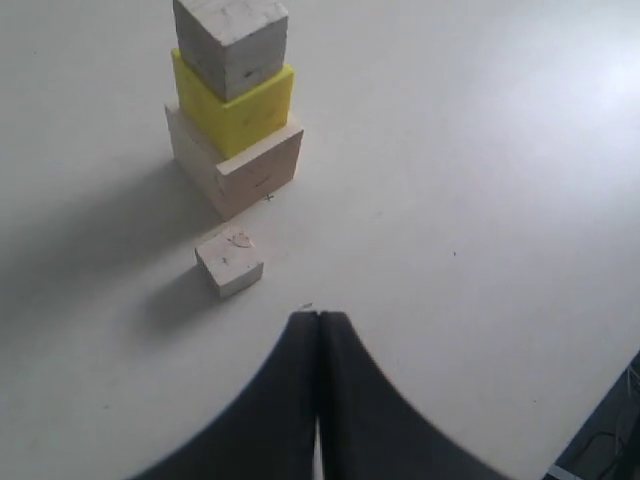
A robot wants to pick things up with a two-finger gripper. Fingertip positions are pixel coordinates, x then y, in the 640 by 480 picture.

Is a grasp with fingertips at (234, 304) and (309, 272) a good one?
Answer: No

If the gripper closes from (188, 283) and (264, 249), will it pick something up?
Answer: Yes

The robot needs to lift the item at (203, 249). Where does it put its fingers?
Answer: [[195, 287], [261, 249]]

